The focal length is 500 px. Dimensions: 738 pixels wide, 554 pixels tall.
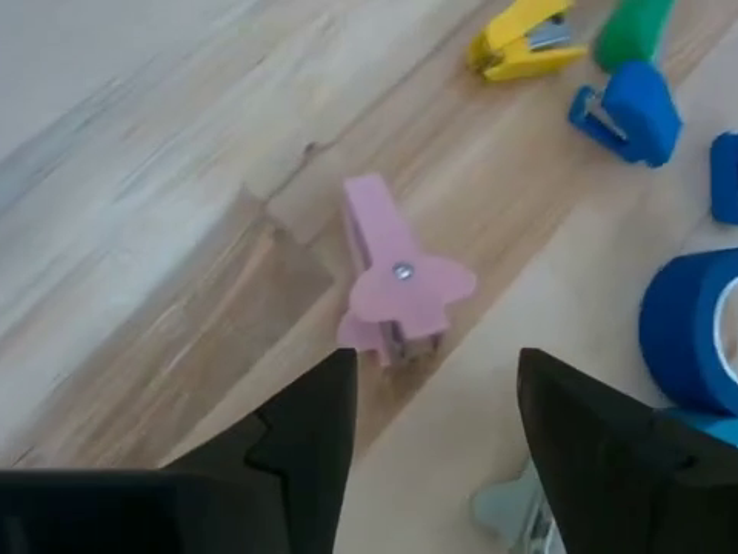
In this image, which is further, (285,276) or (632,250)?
(632,250)

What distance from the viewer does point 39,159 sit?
5.58 inches

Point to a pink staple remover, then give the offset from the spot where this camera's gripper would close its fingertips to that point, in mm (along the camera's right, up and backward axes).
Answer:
(395, 293), offset (-9, 16, -18)

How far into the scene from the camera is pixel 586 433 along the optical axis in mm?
74

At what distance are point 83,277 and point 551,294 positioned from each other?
150mm

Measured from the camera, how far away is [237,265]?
0.152 m

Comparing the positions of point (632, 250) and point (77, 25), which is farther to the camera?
point (632, 250)

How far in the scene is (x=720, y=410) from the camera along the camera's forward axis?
6.55 inches

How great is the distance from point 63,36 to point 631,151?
0.621ft

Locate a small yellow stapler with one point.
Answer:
(526,37)

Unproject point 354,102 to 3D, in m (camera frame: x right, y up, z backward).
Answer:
(-0.005, 0.057, -0.165)

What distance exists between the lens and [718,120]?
0.666ft

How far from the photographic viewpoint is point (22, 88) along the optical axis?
0.465 feet

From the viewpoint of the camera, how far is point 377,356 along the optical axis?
0.527 ft

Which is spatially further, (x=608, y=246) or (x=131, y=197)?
(x=608, y=246)

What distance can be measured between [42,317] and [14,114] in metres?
0.056

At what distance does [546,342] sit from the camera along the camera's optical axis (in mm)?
175

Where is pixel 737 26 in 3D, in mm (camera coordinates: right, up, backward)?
(162, 110, -210)

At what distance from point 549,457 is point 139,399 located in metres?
0.112
